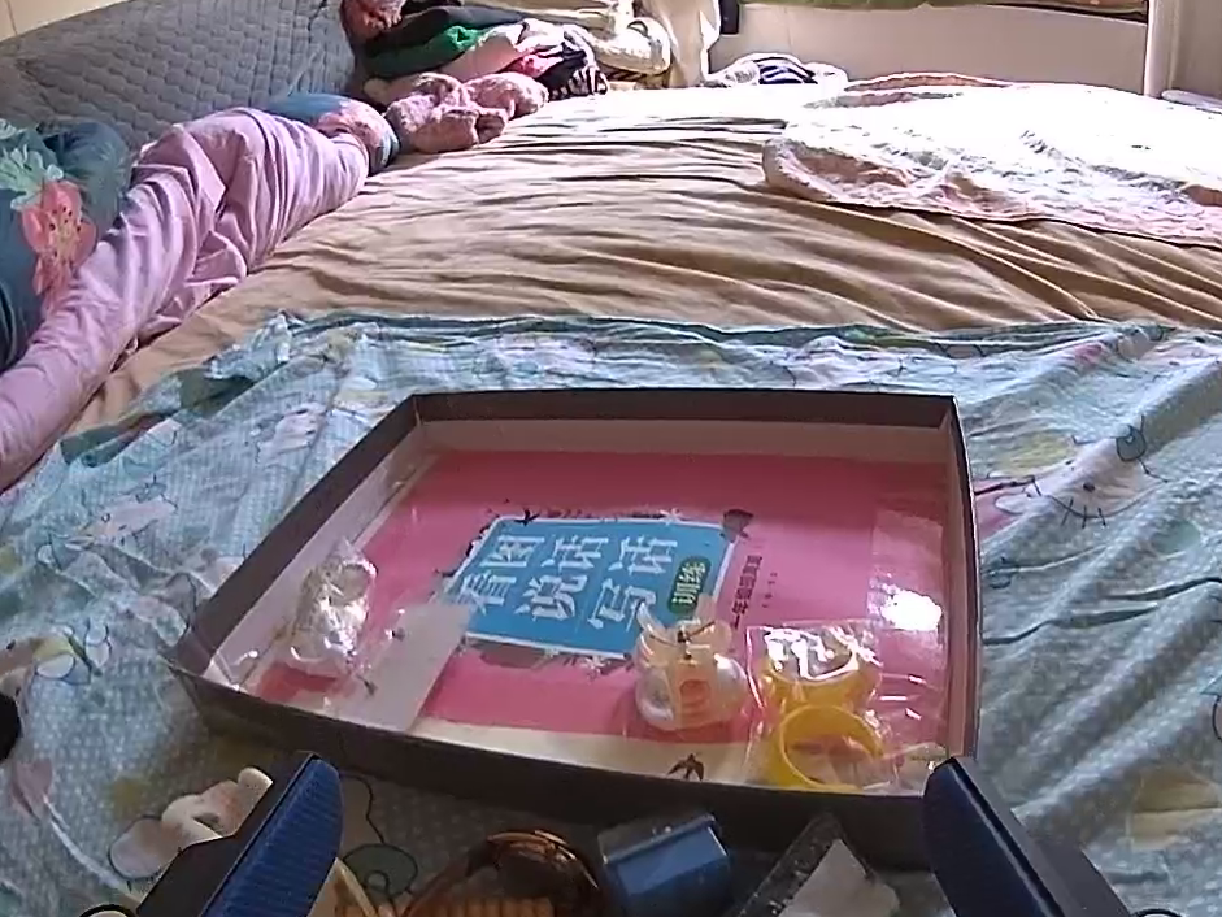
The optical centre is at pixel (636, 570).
Along the camera axes (x right, y down, z forward), how far is the cream clip from the camera in each direction? Give signed values in inches.
(0.8, 1.6, 10.4)
